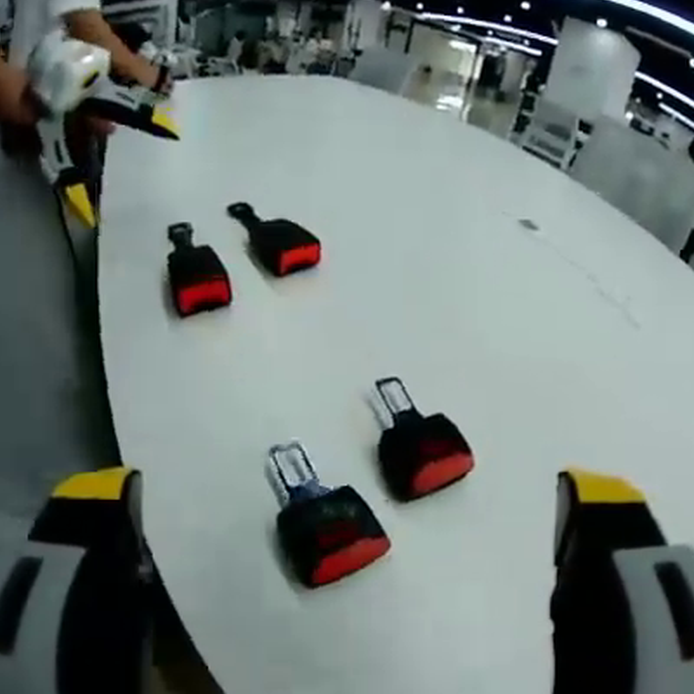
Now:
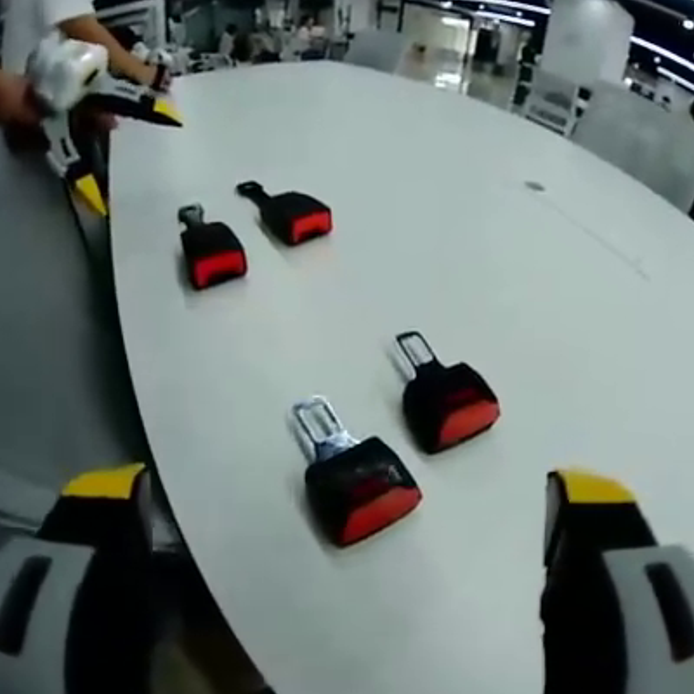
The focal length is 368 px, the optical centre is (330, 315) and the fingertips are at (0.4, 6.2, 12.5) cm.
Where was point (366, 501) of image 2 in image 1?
[336, 547]
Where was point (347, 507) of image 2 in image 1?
[318, 551]
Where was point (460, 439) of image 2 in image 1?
[433, 489]
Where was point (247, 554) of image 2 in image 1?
[220, 590]
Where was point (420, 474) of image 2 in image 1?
[390, 523]
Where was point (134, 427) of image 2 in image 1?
[112, 459]
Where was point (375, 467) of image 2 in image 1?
[346, 515]
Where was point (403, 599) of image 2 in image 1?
[370, 640]
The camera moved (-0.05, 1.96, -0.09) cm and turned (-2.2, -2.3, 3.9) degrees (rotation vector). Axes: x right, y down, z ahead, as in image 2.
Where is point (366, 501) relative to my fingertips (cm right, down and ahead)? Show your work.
In image 1: (336, 547)
Lens distortion: too large to triangulate
Estimated depth ≈ 16.6 cm
Right of the camera ≈ 1.8 cm
Down from the camera ≈ 9.2 cm
From the fingertips = (right, down, depth) - fingertips = (1.8, 9.2, 16.6) - (0.4, 6.2, 12.5) = (1.4, 3.0, 4.1) cm
Between the fingers? no
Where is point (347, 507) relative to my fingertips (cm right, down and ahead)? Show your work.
In image 1: (318, 551)
Lens distortion: too large to triangulate
Estimated depth ≈ 16.3 cm
Right of the camera ≈ 0.9 cm
Down from the camera ≈ 9.4 cm
From the fingertips = (right, down, depth) - fingertips = (0.9, 9.4, 16.3) - (0.4, 6.2, 12.5) = (0.5, 3.2, 3.8) cm
Between the fingers? no
